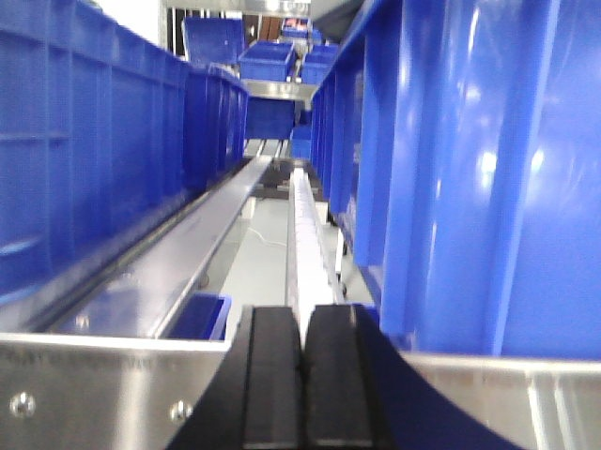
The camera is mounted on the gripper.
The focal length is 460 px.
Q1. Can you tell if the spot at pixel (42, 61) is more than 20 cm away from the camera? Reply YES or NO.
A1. YES

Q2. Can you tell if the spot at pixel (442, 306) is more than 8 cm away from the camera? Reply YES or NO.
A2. YES

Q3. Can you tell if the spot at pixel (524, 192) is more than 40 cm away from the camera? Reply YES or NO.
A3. NO

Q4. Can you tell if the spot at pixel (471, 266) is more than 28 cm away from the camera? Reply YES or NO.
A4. NO

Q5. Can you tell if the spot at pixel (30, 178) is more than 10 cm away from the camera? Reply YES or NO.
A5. YES

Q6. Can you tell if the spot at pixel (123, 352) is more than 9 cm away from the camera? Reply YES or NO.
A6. YES

